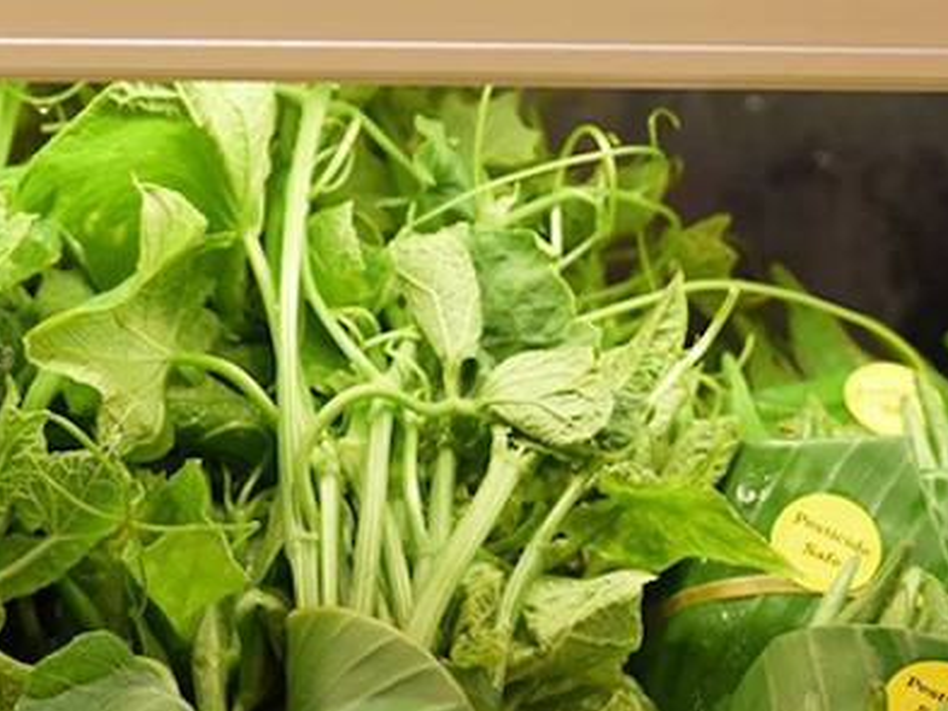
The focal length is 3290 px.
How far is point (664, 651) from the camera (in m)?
1.156
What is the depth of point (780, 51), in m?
0.906
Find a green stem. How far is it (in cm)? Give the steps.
Position in the image: (295, 353)
Edges: (300, 603), (309, 87)
Apparent size = sqrt((309 - 300)^2 + (603 - 87)^2) = 516 px
Real size: about 17.7 cm
Distance = focal length * real size / apparent size = 3290 * 17.7 / 516 = 112.9 cm
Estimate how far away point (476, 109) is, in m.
1.316
